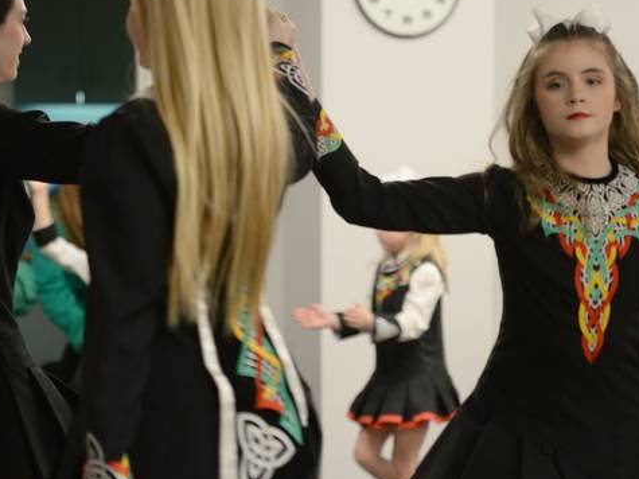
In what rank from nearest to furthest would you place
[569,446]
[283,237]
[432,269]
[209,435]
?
[209,435] < [569,446] < [432,269] < [283,237]

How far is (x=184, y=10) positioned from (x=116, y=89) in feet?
35.0

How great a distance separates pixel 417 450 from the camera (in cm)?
963

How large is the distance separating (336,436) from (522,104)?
558 centimetres

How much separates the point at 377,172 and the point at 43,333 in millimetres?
3589

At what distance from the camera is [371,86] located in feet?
35.0

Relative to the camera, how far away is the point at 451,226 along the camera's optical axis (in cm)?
510

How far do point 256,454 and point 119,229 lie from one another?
0.38 metres

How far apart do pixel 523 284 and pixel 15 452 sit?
1.02 m

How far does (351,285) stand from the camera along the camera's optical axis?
35.0 ft

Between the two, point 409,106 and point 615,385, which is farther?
point 409,106

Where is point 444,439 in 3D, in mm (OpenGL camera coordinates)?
(234, -374, -5083)

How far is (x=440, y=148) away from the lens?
1077 centimetres

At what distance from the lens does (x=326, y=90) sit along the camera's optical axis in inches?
416

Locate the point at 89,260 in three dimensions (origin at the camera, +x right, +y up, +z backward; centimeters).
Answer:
(-33, -3, -384)

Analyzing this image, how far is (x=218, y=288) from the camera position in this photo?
12.7 ft

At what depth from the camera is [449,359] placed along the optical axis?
426 inches

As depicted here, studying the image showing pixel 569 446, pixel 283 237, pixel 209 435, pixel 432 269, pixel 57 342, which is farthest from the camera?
pixel 57 342

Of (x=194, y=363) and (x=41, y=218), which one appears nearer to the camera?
(x=194, y=363)

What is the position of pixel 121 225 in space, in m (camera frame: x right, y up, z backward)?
(-0.28, 0.02, -3.78)

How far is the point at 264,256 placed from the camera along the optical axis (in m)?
3.91

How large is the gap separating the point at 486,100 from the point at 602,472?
19.9ft

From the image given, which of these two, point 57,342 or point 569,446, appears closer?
point 569,446
